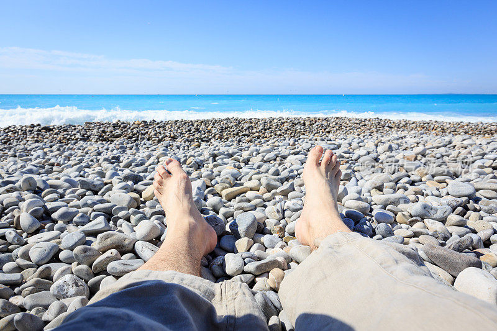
> If I'm looking through this camera, how far away is the flat stone @ <450, 259> in cm? No need to be exact. Number only.
66
> Roughly how long would you say the flat stone @ <450, 259> is in cm? No need to be exact. Number only.
12
